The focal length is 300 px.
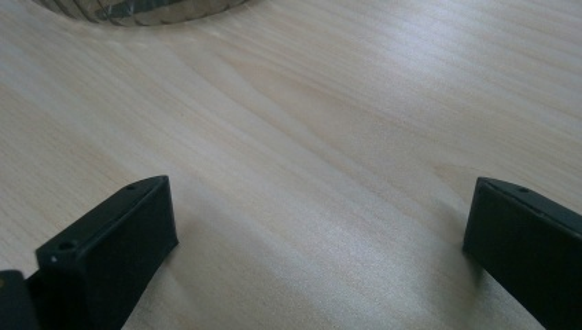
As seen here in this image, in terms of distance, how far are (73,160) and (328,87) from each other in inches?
4.10

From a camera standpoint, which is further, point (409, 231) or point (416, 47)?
point (416, 47)

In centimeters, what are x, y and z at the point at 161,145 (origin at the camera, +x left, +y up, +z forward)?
(5.0, 0.8, 11.5)

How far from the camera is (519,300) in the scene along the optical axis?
6.9 cm

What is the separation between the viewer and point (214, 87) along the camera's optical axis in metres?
0.127

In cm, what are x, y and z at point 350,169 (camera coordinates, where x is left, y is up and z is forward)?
(-2.2, -0.2, 10.9)

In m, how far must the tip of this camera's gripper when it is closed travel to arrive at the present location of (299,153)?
0.012

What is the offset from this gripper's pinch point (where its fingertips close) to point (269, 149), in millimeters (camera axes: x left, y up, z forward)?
(17, 12, 1)

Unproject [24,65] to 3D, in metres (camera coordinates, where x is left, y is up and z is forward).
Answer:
(0.120, 0.045, 0.133)

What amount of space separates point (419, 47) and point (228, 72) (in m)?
0.087

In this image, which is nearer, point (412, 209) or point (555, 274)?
point (555, 274)

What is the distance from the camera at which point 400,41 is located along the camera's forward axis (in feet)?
0.452

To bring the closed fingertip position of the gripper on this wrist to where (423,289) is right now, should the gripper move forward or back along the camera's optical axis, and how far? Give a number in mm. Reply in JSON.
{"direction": "back", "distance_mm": 21}

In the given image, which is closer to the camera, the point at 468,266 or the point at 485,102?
the point at 468,266

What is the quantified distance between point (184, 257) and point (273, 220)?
0.031 metres

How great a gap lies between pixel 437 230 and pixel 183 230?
0.085 metres

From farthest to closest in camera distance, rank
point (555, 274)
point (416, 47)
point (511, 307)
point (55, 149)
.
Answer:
1. point (416, 47)
2. point (55, 149)
3. point (511, 307)
4. point (555, 274)

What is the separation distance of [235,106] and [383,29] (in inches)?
3.17

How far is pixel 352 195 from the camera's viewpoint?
0.105m

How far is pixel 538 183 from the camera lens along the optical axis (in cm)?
10.6

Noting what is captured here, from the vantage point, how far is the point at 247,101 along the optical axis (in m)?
0.123

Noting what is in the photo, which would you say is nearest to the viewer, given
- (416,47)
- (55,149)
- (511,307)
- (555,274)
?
(555,274)

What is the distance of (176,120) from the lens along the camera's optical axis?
120mm

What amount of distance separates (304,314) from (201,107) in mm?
86

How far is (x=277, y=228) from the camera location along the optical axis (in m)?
0.100

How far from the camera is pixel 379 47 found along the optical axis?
136mm

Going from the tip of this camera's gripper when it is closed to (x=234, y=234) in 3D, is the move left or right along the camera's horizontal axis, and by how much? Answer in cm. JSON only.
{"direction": "left", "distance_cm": 2.8}
